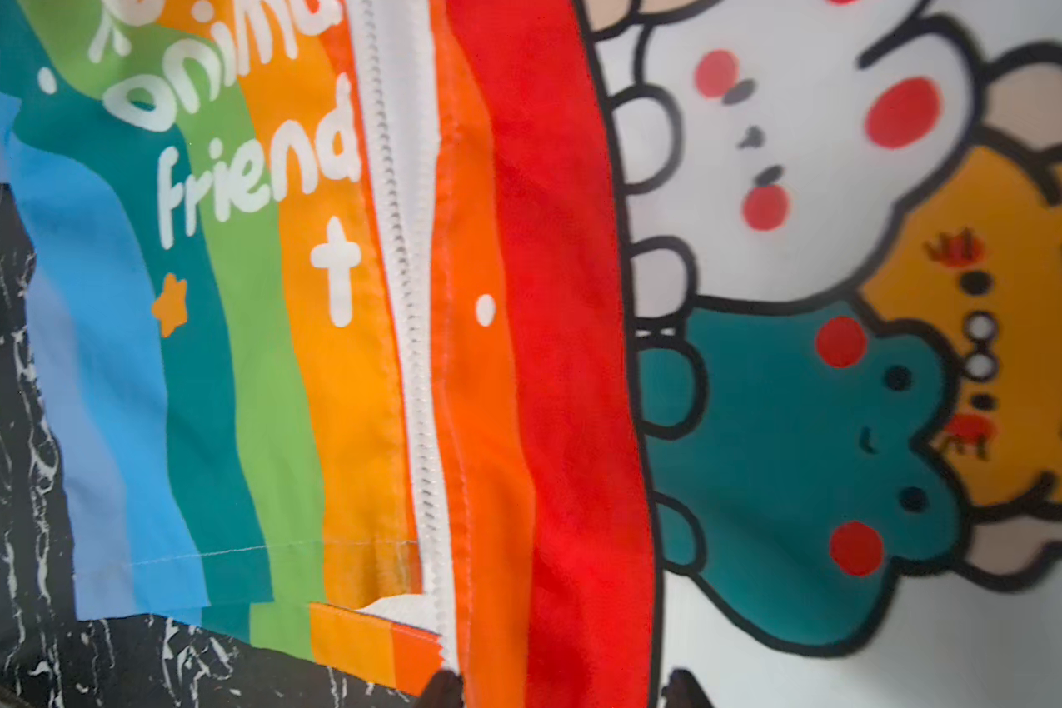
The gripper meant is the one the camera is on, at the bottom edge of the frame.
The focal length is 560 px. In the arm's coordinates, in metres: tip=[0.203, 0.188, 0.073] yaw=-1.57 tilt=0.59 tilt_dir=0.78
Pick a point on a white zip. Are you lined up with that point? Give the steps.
White zip: at (406, 271)
Where the gripper would land: (659, 577)
Gap right in the image ≈ -0.074 m
Gap up in the image ≈ 0.075 m
Image right, in the arm's axes = (cos(yaw), sin(yaw)) = (cos(-1.57), sin(-1.57)) = (0.001, -1.000)
Image up, in the arm's axes = (-sin(yaw), cos(yaw)) = (1.000, 0.001)
Move = gap right × image right + gap up × image up = -0.074 × (0.001, -1.000) + 0.075 × (1.000, 0.001) = (0.075, 0.074) m
New position = tip + move = (0.203, 0.188) + (0.075, 0.074) = (0.278, 0.262) m
Distance to move = √(0.075² + 0.074²) = 0.105 m
Lined up (within 0.02 m)? 0.105 ≥ 0.02, so no
